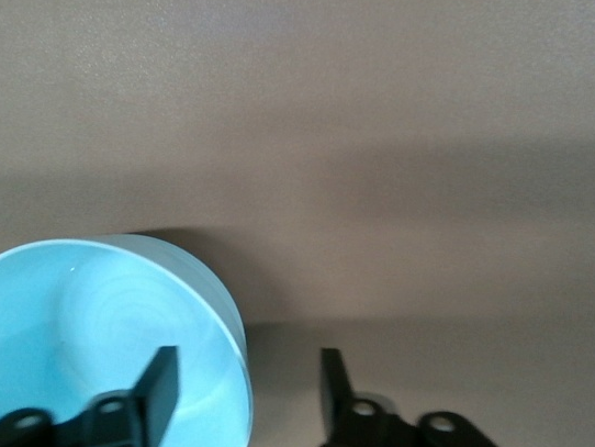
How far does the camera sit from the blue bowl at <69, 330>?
around 19.5 cm
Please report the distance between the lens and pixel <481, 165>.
around 16.4 cm
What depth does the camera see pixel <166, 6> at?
around 15.7 cm
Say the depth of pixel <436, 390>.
around 19.1 cm
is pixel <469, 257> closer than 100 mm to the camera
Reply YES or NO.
NO
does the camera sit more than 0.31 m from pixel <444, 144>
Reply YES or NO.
NO
